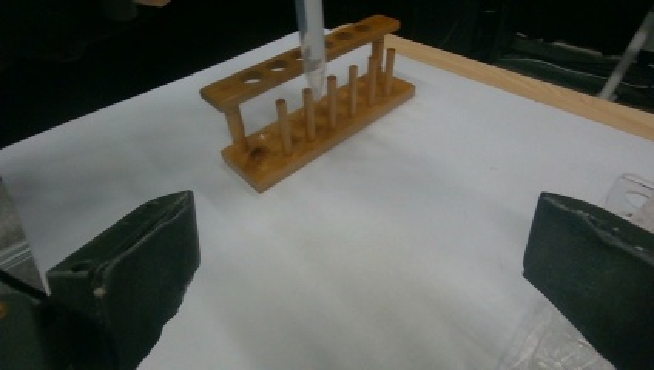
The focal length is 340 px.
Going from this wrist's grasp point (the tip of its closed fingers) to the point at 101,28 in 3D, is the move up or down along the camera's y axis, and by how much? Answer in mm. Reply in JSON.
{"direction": "up", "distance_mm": 117}

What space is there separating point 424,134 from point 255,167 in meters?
0.186

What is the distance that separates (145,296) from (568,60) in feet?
7.304

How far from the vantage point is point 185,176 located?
0.338 metres

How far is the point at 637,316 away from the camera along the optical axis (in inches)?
2.39

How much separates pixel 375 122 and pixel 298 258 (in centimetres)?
19.5

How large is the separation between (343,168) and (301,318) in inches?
6.09

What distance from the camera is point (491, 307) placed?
22.8cm

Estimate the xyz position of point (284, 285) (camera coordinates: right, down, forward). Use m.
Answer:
(-0.031, 0.075, 0.247)

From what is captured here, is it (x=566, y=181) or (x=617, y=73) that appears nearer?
(x=566, y=181)

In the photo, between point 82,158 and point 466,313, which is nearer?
point 466,313

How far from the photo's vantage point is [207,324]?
228mm

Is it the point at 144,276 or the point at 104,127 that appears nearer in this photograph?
the point at 144,276

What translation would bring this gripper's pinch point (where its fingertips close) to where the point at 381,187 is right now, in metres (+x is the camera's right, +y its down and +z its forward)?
(0.043, -0.004, 0.202)

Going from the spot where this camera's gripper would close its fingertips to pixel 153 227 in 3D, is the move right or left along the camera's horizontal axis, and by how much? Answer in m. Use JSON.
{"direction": "left", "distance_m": 0.045}

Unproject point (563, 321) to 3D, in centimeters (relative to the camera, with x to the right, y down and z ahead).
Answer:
(15.4, 8.9, 21.6)

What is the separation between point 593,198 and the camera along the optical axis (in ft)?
0.961

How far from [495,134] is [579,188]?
0.095m

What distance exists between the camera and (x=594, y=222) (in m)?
0.068

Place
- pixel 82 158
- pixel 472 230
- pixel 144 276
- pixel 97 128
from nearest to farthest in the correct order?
pixel 144 276 → pixel 472 230 → pixel 82 158 → pixel 97 128

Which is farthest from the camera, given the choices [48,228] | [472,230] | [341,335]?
[48,228]

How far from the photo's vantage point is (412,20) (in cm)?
143.3

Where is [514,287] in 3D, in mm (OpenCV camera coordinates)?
(134, 73, 237)

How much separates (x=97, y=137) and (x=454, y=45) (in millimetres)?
1501

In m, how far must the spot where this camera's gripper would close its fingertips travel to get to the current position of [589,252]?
0.064

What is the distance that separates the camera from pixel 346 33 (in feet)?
1.184

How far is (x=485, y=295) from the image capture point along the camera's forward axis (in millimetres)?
235
